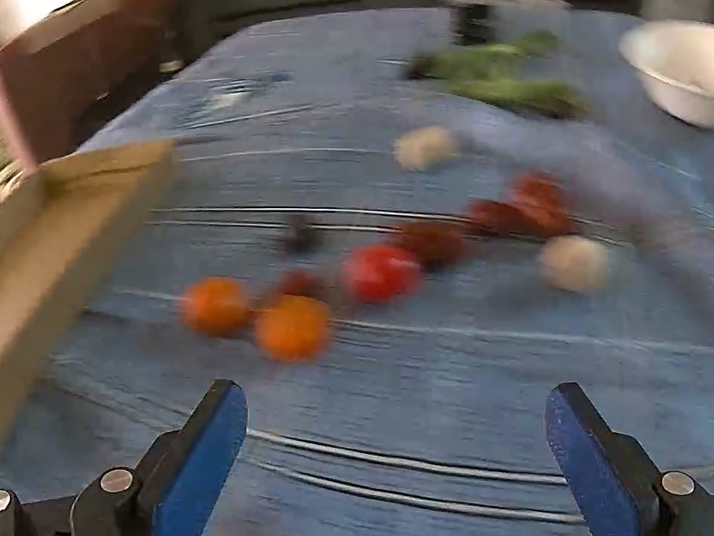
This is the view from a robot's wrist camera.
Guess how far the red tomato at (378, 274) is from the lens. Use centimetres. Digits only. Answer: 23.2
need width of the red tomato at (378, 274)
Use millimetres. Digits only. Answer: 37
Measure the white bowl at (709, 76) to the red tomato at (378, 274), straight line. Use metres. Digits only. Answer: 0.388
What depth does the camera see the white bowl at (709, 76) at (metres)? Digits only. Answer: 0.351
